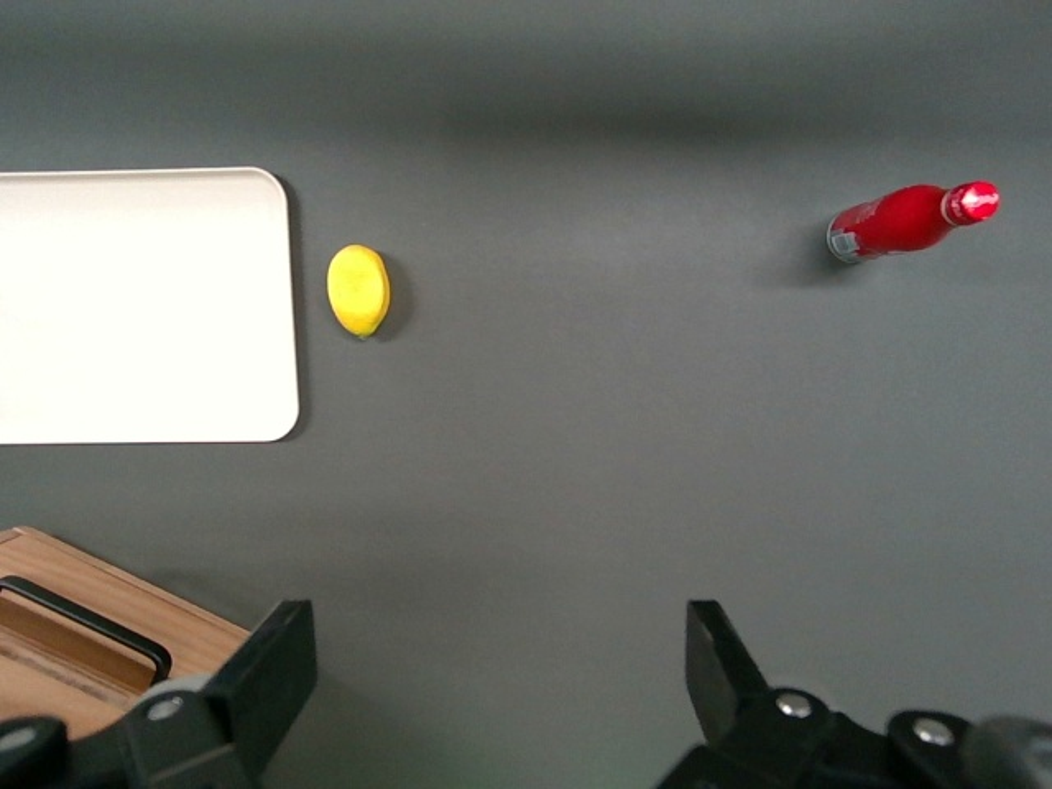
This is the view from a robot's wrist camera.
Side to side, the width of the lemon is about 5.6 centimetres.
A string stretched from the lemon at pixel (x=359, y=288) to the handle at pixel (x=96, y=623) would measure 37.3 centimetres.
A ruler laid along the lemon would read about 8.5 centimetres.
